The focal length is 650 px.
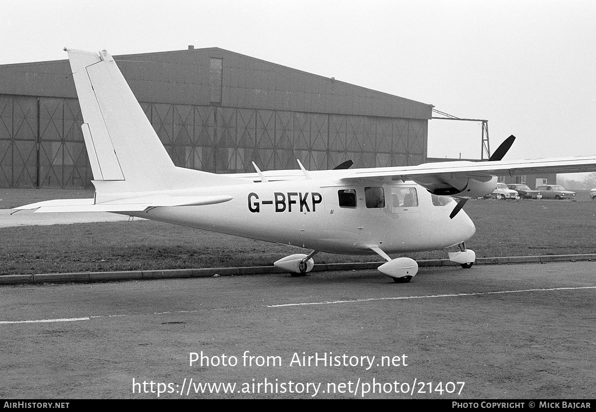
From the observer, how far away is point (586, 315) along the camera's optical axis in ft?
32.1

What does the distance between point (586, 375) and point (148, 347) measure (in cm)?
464

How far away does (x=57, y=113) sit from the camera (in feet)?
168

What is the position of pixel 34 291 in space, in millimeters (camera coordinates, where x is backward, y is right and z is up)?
(-11367, -4599, -1496)

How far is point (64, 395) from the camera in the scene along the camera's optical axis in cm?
553

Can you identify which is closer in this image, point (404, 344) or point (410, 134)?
point (404, 344)

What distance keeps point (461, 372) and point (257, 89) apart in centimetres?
4897

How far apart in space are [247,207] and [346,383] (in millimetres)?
6930

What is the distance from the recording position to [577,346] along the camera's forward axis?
7699 mm

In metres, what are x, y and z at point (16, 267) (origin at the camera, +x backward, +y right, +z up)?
(-13.02, -5.62, -1.23)

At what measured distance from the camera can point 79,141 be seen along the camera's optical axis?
5231 centimetres

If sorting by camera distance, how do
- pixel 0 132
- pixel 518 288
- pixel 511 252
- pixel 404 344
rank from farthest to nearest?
pixel 0 132, pixel 511 252, pixel 518 288, pixel 404 344

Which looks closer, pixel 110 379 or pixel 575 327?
pixel 110 379

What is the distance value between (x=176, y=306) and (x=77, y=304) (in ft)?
5.01

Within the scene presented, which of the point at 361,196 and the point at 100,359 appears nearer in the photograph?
the point at 100,359

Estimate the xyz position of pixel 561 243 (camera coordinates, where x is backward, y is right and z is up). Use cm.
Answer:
(-2064, 835, -119)

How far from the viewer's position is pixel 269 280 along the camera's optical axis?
13508 mm

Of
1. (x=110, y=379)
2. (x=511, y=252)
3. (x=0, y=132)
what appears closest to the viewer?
(x=110, y=379)

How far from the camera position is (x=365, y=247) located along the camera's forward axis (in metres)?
13.9

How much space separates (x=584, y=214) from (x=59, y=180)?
38.2 meters

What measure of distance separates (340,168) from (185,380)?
501 inches

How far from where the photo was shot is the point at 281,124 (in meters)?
55.2

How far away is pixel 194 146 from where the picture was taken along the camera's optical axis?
53188 millimetres
